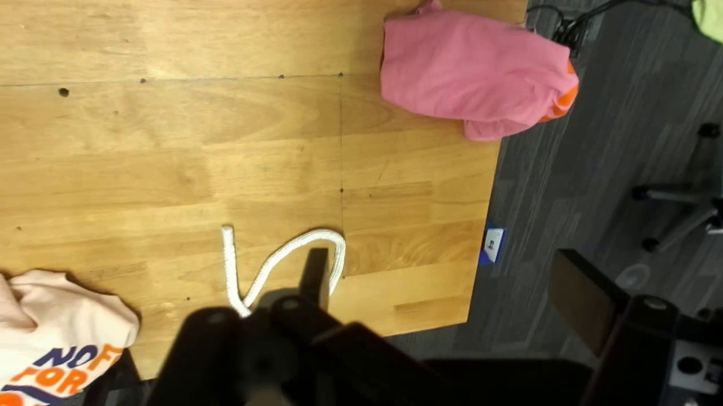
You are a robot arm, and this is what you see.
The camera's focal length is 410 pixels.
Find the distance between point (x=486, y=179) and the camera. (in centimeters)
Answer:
I'd estimate 60.8 cm.
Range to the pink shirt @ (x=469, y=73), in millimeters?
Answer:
It's roughly 433 mm from the lens.
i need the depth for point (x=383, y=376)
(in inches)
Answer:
The camera is 3.2 in from point (x=383, y=376).
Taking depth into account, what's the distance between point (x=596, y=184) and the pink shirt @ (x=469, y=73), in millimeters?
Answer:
About 1715 mm.
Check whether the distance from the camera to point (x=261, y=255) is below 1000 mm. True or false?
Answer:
true
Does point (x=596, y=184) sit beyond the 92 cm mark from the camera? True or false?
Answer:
true
